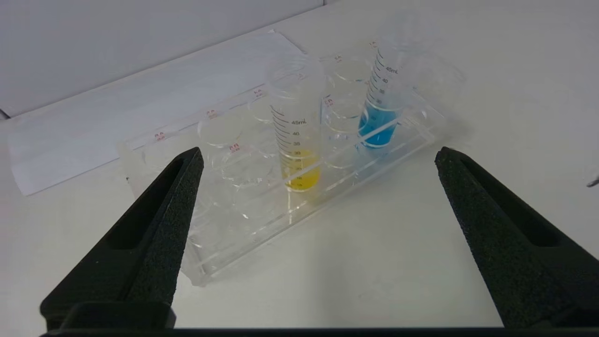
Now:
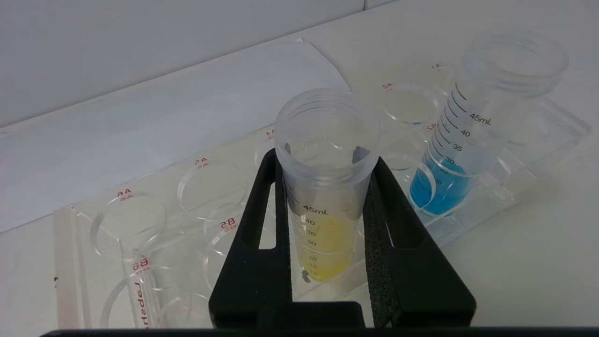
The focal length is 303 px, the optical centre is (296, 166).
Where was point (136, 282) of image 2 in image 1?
hidden
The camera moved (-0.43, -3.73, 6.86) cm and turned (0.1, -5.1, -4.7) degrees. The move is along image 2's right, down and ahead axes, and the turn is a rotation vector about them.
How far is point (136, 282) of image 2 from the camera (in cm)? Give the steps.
Same point in image 1: hidden, so can't triangulate
Estimated depth ~ 18.4 cm
